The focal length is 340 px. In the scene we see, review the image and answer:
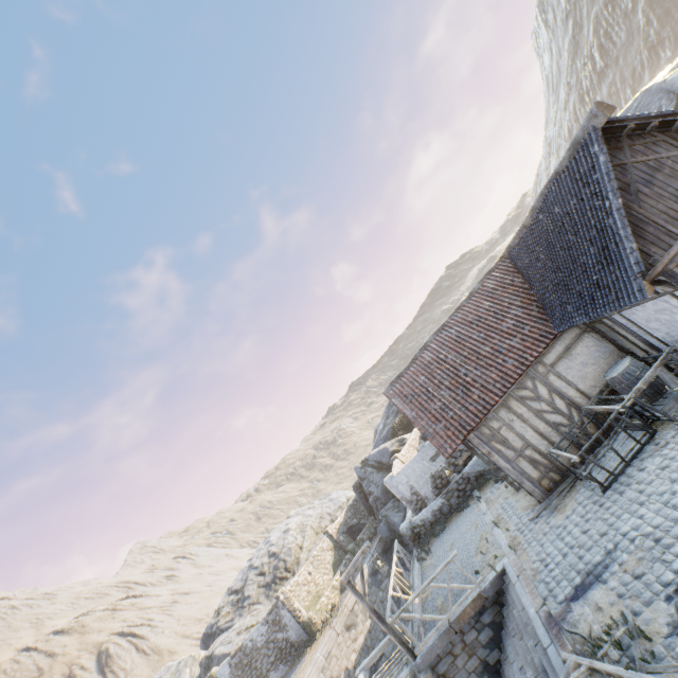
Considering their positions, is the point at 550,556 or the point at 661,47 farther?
the point at 661,47

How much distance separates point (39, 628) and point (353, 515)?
68.3m

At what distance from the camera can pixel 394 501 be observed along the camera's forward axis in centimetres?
2488

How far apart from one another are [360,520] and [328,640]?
11390 millimetres

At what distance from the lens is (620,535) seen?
716cm

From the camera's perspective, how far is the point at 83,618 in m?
54.2

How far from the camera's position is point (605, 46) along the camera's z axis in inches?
2778

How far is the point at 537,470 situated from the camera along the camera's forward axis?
10484mm

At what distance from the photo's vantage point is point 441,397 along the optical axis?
1248 cm

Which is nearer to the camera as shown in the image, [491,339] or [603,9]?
[491,339]

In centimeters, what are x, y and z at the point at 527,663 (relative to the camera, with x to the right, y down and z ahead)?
(430, 742, 775)

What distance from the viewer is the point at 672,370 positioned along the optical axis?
966cm

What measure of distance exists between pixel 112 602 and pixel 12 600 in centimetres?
2631

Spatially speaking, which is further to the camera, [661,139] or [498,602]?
[498,602]

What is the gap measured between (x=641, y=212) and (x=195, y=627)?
64213 millimetres

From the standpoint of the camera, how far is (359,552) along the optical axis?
11391 millimetres

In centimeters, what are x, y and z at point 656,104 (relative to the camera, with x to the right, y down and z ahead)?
(1808, -1337, 1931)

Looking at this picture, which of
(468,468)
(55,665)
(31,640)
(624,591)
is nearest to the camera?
(624,591)

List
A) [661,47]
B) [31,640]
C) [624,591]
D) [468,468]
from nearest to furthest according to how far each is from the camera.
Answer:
[624,591] → [468,468] → [31,640] → [661,47]

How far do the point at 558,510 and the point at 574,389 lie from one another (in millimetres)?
3600

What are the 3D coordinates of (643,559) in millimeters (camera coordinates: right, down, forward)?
(5675, 4116, 6316)

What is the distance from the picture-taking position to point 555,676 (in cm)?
629

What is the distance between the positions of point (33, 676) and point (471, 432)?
70.6 m
